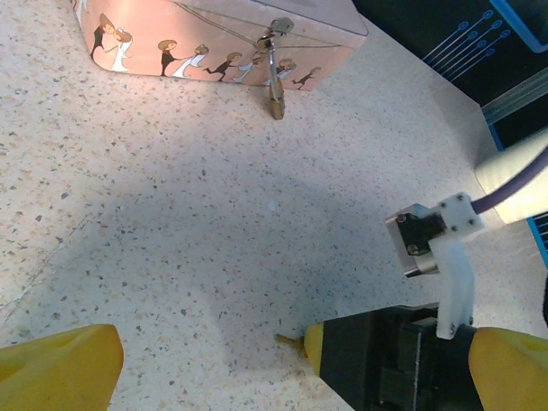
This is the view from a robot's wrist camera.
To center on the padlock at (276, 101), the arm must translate left.
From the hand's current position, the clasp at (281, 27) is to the left.
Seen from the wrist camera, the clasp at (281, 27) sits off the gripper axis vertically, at eight centimetres up.
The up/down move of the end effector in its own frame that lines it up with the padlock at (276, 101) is two centimetres up.
